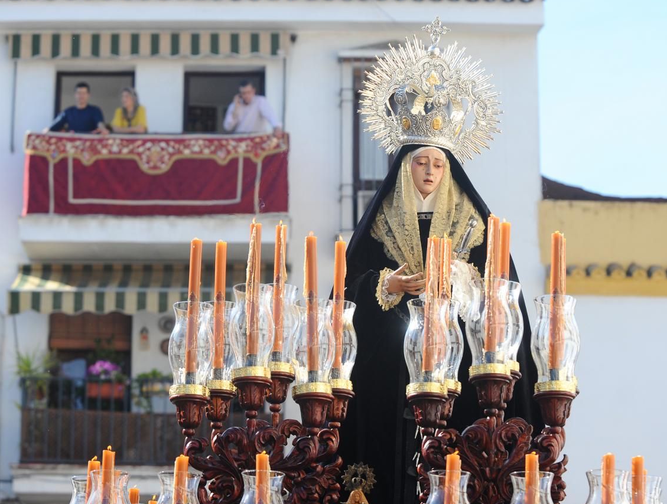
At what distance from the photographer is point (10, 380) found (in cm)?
2681

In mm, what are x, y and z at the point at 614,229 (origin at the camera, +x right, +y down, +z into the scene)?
(2793, -221, 26849)

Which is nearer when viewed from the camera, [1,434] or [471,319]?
[471,319]

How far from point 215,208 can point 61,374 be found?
2.29 m

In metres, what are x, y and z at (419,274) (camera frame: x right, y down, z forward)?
(0.30, 0.08, 9.49)

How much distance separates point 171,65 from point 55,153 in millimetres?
2006

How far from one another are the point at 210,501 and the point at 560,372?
123 centimetres

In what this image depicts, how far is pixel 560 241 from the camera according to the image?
8.30 m

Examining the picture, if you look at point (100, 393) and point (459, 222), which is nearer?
point (459, 222)

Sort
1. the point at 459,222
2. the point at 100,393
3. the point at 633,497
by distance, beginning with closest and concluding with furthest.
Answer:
the point at 633,497 < the point at 459,222 < the point at 100,393

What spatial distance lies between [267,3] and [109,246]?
3000mm

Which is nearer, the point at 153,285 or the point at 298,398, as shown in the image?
the point at 298,398

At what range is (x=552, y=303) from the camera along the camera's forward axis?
8156 millimetres

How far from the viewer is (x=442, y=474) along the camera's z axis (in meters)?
7.55

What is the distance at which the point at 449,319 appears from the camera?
8.25 meters

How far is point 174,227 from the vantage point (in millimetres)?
26343

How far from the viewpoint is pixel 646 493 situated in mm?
7656

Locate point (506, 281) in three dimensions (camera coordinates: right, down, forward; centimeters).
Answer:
(53, 9, 824)

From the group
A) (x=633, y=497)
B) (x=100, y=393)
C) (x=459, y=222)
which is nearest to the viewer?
(x=633, y=497)

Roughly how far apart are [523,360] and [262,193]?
1684cm

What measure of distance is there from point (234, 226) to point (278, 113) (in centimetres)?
194

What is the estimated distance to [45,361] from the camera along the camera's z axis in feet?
88.2

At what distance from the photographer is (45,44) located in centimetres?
2766
